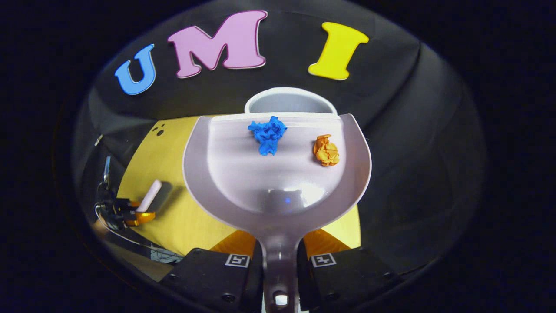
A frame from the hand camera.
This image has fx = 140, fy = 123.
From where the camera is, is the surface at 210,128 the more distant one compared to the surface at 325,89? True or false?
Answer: false
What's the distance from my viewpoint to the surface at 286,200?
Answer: about 16.0 cm
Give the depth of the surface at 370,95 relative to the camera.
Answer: about 44.6 cm
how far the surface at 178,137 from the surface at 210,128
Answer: about 54.5 cm
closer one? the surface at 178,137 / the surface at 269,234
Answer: the surface at 269,234
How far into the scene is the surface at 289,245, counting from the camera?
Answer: about 9.4 cm
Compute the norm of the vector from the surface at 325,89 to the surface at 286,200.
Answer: about 50.6 cm
